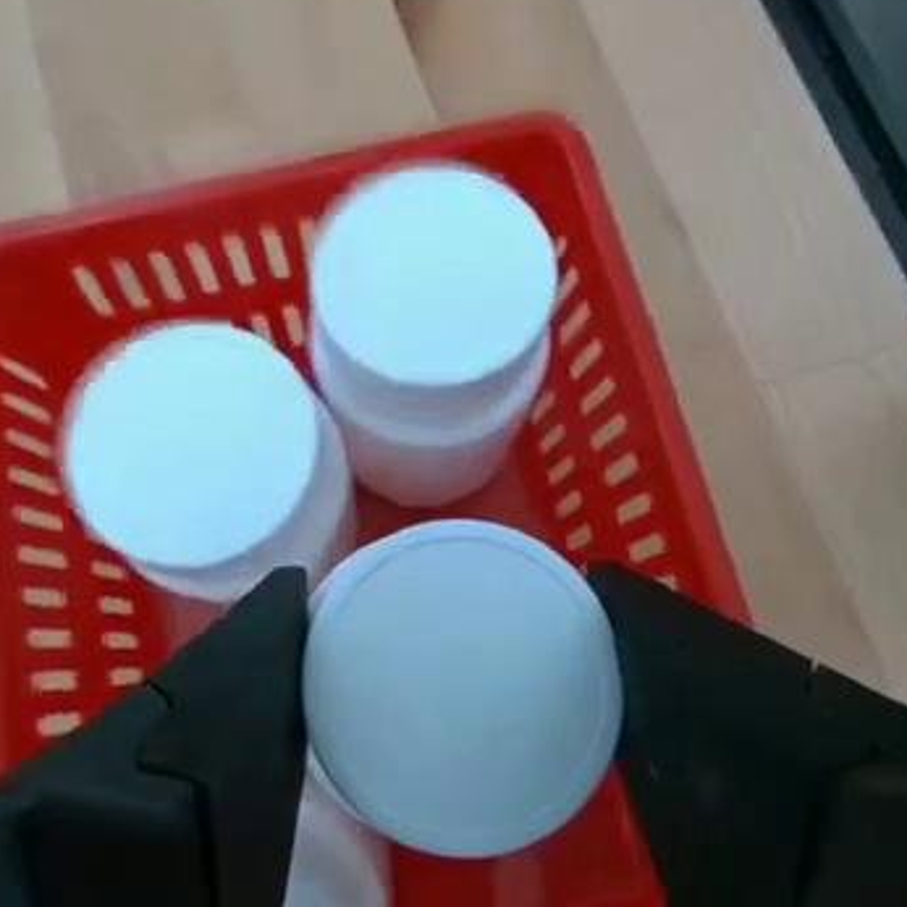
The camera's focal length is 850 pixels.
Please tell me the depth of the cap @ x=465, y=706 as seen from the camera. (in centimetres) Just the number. 8.9
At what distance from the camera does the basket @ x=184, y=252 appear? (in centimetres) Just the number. 15.3
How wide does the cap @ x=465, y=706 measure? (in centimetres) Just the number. 3.4
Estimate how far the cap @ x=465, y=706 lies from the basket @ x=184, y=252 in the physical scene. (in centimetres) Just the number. 9.9
